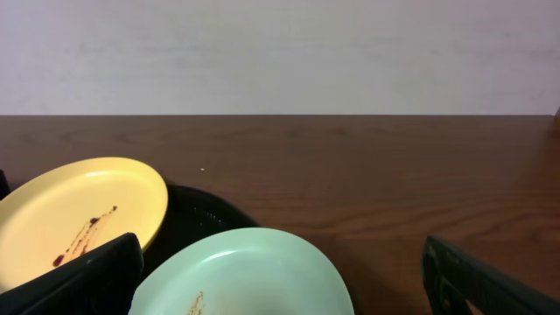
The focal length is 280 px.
For this photo, is the spot at pixel [474, 220] or the spot at pixel [444, 150] closer to the camera? Reply in plain English.
Pretty sure it's the spot at pixel [474, 220].
Camera-to-spot at pixel [69, 237] range? A rough figure will do. Reply in plain English.
I'd estimate 0.30 metres.
Would you say the spot at pixel [105, 289] sits under 0.05 metres away from the camera?
No.
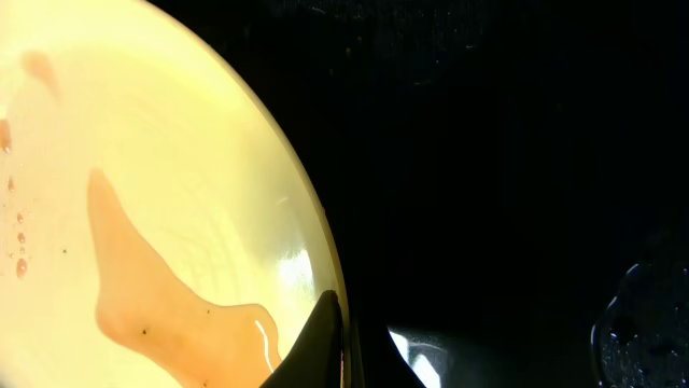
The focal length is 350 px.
For this photo, is the spot at pixel [42, 279] or the spot at pixel [193, 121] closer to the camera? Reply in plain English.
Pretty sure it's the spot at pixel [193, 121].
Camera-to-spot at pixel [69, 277] range? A rough figure will do. Reply in plain English.
I'd estimate 0.13 metres.
Would you say the spot at pixel [406, 21] sits under 0.1 metres away from the camera?
Yes.
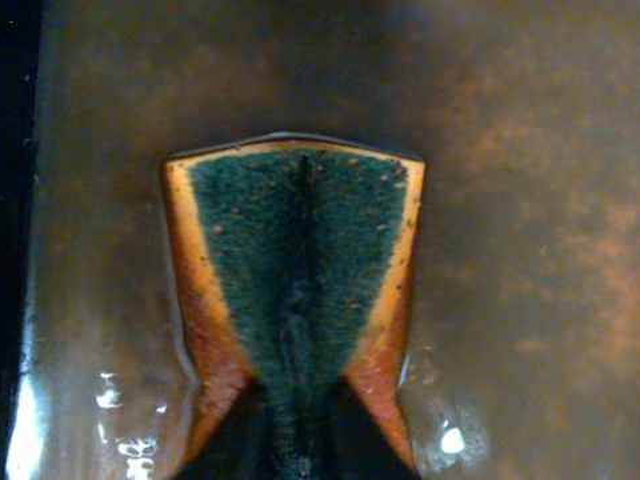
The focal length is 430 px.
For this photo, is the spot at pixel [218, 211] or the spot at pixel [424, 167] closer to the camera? Reply in plain English.
Pretty sure it's the spot at pixel [218, 211].
Camera-to-spot at pixel [54, 390] range? A rough figure will do. Reply in plain English.
I'd estimate 0.10 metres.
Would you say the spot at pixel [99, 303] sits under 0.048 metres away from the camera?
No.
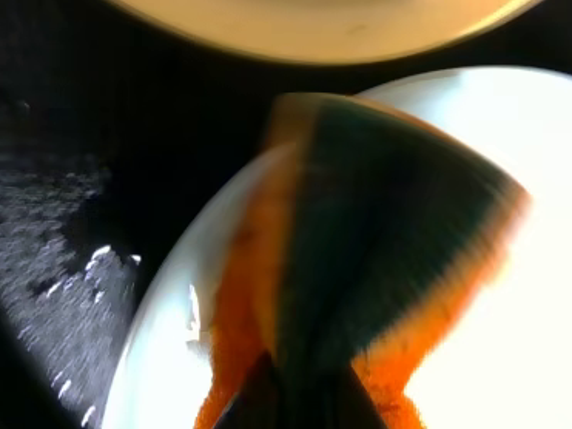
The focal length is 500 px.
Camera-to-spot at pixel [28, 164] range? A rough figure will do. Reply in plain English.
I'd estimate 0.12 metres.
Would you say the spot at pixel [133, 263] sits under 0.2 metres away from the camera?
Yes.
